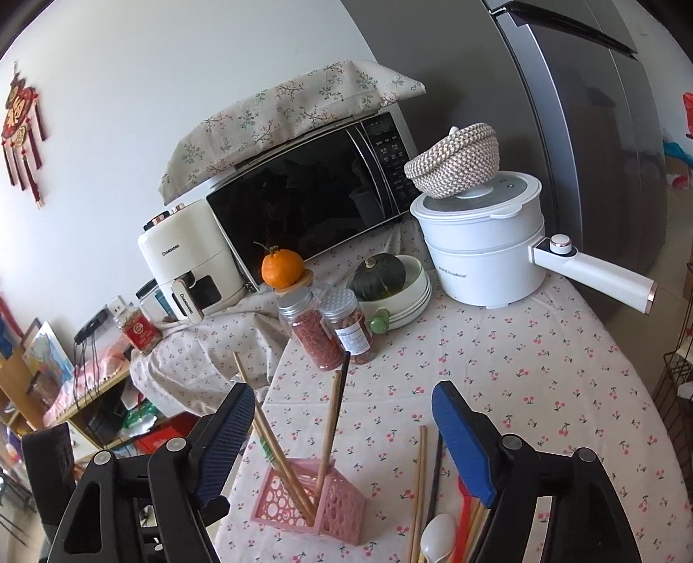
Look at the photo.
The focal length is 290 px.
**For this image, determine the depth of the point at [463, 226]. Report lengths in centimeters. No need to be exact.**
About 37 centimeters from the camera.

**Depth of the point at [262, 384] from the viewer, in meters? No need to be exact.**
The depth is 0.73 meters.

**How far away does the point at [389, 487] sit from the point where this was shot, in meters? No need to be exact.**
0.26 meters or so.

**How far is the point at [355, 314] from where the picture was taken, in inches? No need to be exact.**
17 inches, roughly.

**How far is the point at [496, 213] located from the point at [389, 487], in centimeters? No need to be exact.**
Straight line: 37 centimeters.

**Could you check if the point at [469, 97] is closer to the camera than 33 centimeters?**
no

